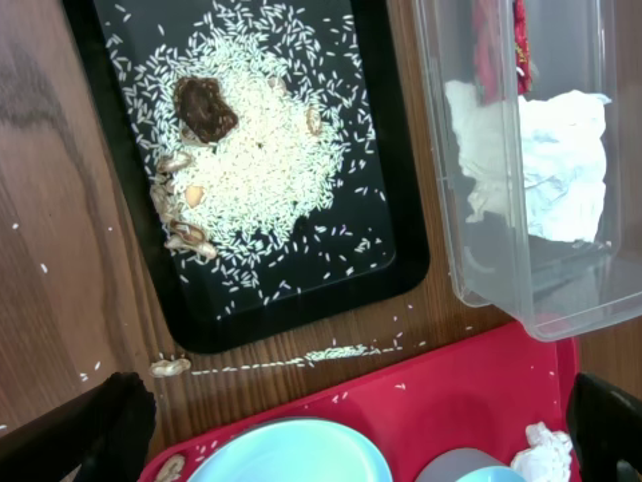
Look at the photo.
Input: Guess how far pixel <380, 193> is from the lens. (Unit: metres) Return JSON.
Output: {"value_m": 0.343}
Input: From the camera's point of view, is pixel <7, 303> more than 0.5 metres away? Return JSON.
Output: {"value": false}
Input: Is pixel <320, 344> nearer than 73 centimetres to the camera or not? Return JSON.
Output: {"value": true}
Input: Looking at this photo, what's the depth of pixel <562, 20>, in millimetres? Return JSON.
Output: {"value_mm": 354}
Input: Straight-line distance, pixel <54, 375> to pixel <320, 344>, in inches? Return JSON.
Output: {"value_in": 7.3}
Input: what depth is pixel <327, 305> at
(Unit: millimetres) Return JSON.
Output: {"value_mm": 343}
